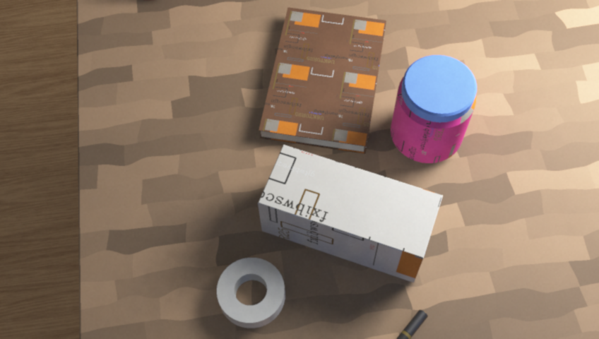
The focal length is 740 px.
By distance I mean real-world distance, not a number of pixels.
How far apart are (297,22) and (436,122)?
0.233 m

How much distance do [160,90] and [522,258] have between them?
0.434m

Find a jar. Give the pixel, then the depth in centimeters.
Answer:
(433, 108), 70.8 centimeters

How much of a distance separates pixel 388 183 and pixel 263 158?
156 mm

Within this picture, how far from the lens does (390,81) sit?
84.0 cm

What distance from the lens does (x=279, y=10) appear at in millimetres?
890

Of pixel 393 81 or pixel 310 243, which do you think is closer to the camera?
pixel 310 243

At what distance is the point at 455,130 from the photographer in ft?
2.398

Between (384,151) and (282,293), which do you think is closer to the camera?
(282,293)

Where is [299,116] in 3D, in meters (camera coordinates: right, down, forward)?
(0.000, -0.057, 0.800)

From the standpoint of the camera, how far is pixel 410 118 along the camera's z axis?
2.385 feet

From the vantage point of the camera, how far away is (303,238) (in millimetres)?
733

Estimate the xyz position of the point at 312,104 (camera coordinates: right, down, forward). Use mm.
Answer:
(14, -71, 807)

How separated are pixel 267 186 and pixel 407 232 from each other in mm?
139

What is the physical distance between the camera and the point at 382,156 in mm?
796

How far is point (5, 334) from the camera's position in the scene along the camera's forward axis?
1674 millimetres

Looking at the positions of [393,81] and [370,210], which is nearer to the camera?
[370,210]

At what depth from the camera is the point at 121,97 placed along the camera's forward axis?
835 mm
